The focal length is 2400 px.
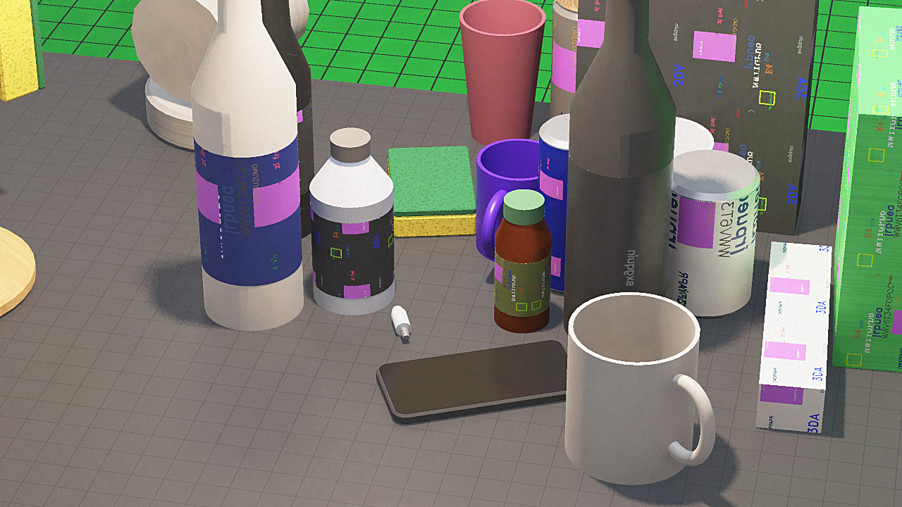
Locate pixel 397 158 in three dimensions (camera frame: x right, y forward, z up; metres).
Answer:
(-0.044, 1.973, 0.079)

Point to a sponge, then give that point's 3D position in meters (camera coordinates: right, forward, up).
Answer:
(432, 191), at (-0.015, 1.927, 0.050)

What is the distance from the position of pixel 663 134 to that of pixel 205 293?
375mm

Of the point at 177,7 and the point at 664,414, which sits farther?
the point at 177,7

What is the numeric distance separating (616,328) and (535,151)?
261 millimetres

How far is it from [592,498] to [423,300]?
273 millimetres

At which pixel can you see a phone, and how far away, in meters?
(474, 382), 1.731 meters

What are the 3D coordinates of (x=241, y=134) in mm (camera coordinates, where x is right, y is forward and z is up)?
(-150, 1713, 85)

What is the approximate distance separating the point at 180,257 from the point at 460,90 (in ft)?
5.956

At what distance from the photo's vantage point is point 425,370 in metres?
1.744

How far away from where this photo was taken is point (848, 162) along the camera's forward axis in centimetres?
176.9

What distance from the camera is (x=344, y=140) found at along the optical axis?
5.810 feet

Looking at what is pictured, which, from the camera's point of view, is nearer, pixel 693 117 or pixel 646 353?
pixel 646 353

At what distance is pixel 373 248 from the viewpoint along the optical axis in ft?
5.888

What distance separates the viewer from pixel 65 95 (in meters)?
2.120

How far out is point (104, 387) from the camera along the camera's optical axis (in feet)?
5.706

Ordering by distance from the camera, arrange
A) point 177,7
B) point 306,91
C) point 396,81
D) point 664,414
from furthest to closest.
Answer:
point 396,81 → point 177,7 → point 306,91 → point 664,414

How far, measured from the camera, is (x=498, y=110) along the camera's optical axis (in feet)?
6.619

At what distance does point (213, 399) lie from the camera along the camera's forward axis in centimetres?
172.7
